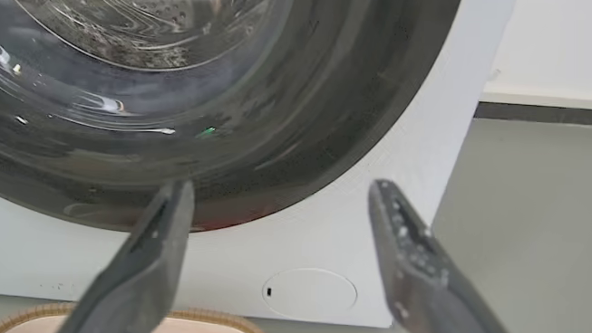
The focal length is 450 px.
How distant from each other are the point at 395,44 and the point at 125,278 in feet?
0.816

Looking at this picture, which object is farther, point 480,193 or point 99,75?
point 480,193

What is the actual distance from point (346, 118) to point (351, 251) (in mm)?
216

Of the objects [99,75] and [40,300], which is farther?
[40,300]

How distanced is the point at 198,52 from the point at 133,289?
0.327m

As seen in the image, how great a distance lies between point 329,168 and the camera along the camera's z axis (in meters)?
0.349

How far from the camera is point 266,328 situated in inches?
23.56

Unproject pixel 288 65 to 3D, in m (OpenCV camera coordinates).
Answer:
(-0.006, -0.074, 0.326)

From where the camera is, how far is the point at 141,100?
0.381 m

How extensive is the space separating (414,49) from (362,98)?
1.84 inches

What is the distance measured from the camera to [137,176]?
382 millimetres

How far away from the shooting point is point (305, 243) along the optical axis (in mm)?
488

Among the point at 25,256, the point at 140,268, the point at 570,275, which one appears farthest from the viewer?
the point at 570,275

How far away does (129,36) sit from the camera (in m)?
0.386

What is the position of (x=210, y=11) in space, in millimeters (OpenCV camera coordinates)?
(-71, -129, 368)

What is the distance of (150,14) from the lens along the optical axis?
0.376 m

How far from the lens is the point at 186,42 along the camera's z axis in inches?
15.09

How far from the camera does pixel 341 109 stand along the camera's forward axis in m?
0.318

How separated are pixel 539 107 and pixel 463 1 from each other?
752 millimetres

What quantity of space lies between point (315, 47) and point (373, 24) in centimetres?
4.3

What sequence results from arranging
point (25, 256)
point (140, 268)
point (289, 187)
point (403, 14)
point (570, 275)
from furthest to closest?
point (570, 275) → point (25, 256) → point (289, 187) → point (403, 14) → point (140, 268)

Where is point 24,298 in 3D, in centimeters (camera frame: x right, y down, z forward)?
(-38.1, 18.6, 60.3)
